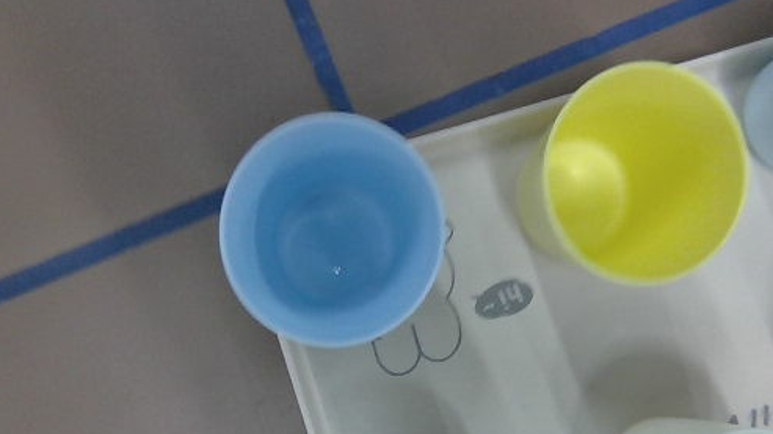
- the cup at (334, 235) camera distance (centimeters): 31.9
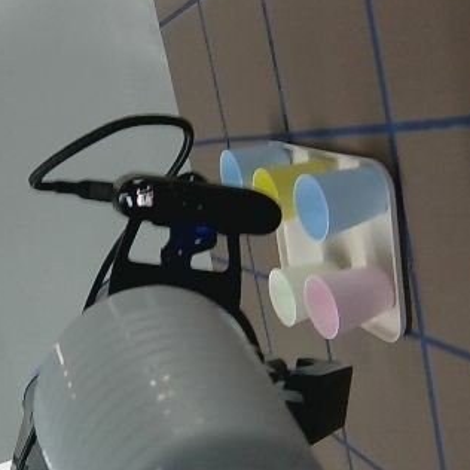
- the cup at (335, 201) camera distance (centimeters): 73.9
